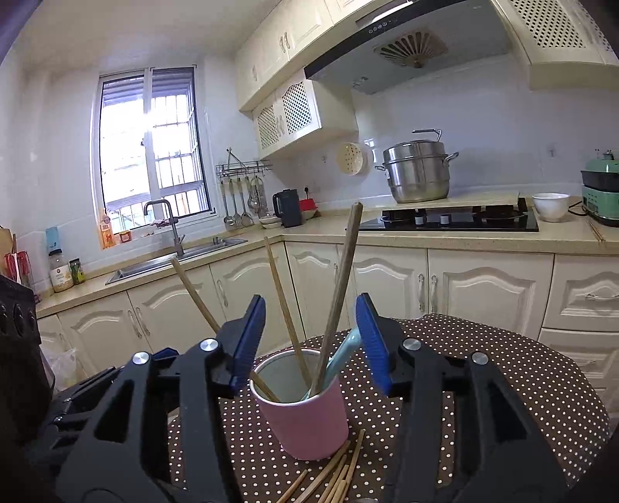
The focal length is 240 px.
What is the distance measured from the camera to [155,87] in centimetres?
134.1

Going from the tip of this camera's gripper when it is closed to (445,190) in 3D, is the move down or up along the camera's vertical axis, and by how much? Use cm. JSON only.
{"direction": "up", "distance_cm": 23.1}

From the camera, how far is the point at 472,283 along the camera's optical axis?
0.572 m

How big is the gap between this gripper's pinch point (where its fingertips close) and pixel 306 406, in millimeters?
99

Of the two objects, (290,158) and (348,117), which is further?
(290,158)

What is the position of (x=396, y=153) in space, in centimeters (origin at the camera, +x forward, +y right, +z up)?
(88.1, 34.5, 34.6)

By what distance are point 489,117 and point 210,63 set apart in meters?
2.054

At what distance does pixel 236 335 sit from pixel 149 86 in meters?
2.126

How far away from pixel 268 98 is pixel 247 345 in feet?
6.031

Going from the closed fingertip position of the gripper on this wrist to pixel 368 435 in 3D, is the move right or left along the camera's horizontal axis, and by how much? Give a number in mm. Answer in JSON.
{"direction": "right", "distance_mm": 63}

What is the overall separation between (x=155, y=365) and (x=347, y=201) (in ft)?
5.429

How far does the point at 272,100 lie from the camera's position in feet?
4.955

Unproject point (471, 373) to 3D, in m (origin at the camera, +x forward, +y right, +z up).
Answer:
(0.060, 0.057, -0.048)

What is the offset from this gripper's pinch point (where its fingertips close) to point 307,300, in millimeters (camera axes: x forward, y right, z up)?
(1160, -22, -302)

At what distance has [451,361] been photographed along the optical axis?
0.072 m

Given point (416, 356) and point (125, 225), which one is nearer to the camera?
point (416, 356)

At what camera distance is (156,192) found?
1417 millimetres

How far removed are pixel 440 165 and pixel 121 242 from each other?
1.845 metres

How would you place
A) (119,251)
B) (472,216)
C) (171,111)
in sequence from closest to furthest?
1. (472,216)
2. (119,251)
3. (171,111)

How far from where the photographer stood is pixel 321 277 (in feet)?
3.725

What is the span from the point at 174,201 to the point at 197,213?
0.683 feet

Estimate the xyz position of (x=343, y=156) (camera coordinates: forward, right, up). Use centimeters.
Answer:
(153.3, 21.9, 54.9)

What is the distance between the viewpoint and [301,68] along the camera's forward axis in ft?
3.927

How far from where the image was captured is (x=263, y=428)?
0.734ft

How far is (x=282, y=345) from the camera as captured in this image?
1339 millimetres

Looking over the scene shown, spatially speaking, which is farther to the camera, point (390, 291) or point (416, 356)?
point (390, 291)

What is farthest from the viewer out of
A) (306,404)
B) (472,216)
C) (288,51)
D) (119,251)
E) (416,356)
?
(119,251)
